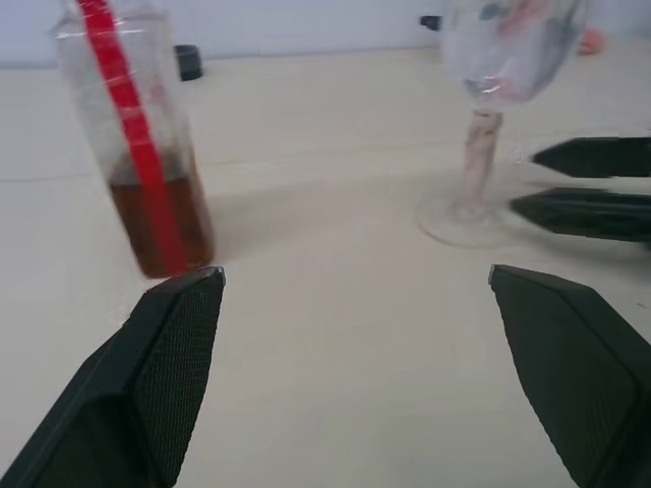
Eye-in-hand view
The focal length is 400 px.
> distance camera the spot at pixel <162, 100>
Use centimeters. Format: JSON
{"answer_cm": 19.0}
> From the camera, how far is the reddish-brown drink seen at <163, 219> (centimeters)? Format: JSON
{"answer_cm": 21.9}
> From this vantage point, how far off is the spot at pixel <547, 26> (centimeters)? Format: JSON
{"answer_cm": 19.7}
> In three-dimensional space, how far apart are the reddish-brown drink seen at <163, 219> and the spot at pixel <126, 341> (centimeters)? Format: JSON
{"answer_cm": 16.7}
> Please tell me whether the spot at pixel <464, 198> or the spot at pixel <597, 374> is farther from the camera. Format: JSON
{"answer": "spot at pixel <464, 198>"}
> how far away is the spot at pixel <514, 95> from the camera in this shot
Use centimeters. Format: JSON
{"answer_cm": 22.1}
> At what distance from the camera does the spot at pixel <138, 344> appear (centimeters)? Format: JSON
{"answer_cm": 6.3}
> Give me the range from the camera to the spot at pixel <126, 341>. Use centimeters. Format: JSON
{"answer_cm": 6.4}
